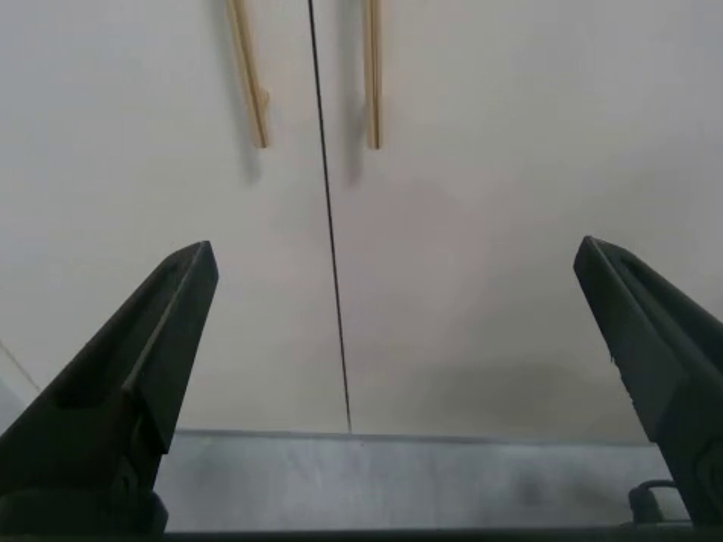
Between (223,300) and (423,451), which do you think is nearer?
(223,300)

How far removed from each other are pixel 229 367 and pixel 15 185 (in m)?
0.284

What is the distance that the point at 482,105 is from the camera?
348 millimetres

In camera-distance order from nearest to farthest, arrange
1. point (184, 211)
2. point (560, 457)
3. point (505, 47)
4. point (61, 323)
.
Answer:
point (505, 47)
point (184, 211)
point (61, 323)
point (560, 457)

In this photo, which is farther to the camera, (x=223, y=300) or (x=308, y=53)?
(x=223, y=300)

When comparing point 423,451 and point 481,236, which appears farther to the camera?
point 423,451

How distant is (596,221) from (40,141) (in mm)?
445

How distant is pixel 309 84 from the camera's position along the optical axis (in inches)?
13.28

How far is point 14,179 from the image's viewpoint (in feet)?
1.268

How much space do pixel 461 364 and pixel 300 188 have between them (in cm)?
29.8

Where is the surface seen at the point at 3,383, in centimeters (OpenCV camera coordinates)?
(-43.4, 13.7, 59.2)

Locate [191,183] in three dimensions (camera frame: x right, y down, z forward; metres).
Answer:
(-0.135, -0.069, 0.393)

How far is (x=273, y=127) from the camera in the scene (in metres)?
0.359

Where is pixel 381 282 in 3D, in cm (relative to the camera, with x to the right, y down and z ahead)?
(1.9, 1.1, 47.5)

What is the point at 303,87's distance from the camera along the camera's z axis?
1.112 ft

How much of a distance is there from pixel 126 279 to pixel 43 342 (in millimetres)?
158

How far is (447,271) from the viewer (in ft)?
1.523

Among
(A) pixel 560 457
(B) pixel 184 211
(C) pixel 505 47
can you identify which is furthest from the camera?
(A) pixel 560 457

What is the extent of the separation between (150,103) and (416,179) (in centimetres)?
20.1

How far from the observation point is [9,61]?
323 millimetres

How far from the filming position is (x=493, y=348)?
0.551 m

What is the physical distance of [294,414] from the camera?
25.73 inches

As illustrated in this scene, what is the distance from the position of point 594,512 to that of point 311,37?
2.454 ft
